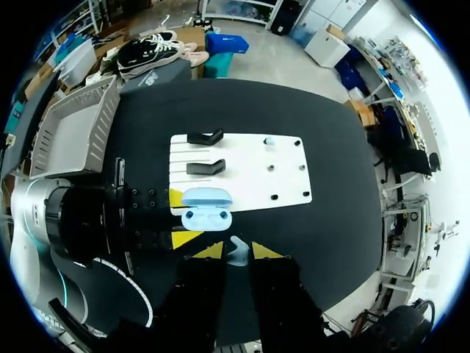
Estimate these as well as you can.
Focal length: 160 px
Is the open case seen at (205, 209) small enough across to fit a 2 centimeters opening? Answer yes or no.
No
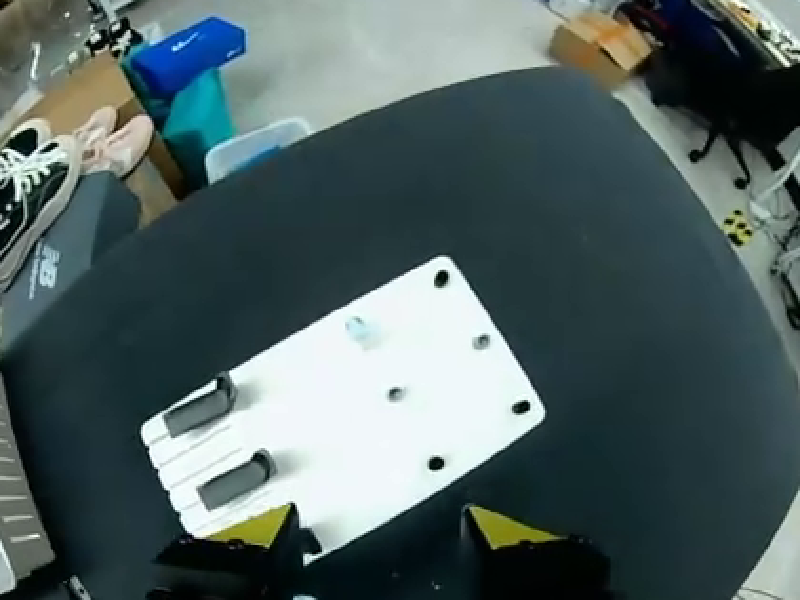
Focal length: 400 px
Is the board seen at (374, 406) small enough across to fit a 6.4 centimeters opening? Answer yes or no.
No
